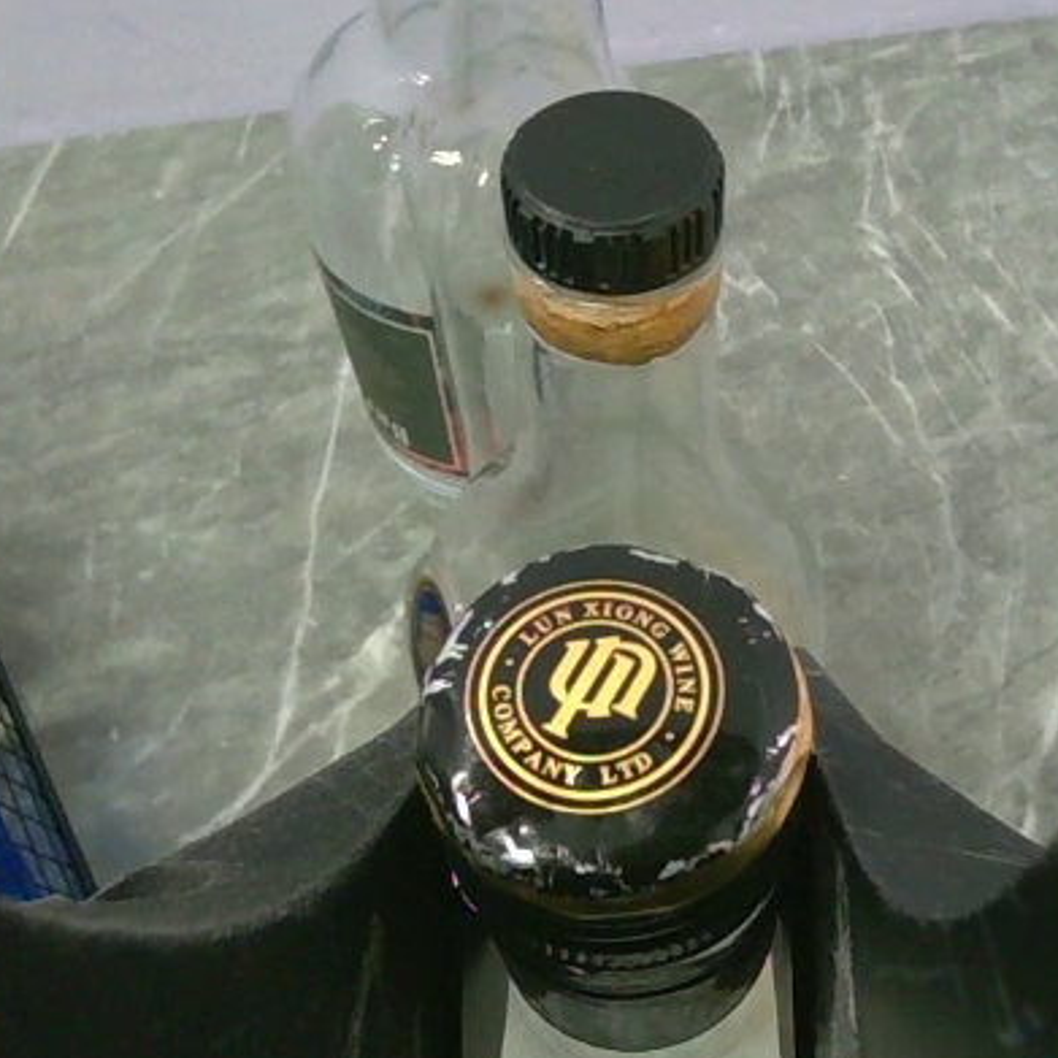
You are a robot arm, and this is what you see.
Operator: Is the black cap at pixel [607, 158] wider than 44 millimetres in width? Write 1 for yes and 0 for no.
Robot: 0
Operator: is the gold emblem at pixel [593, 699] less than 9 millimetres across
Write 1 for yes and 0 for no.
Robot: 0
Operator: Does the bottle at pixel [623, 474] need to move down or up in the image so that it reaches the gold emblem?
Robot: Down
Operator: If the gold emblem stays put, does the black cap at pixel [607, 158] need a nudge closer to the camera or farther from the camera to meet it?
Robot: Closer
Operator: To land on the bottle, should the black cap at pixel [607, 158] move up or down on screen?
Robot: Down
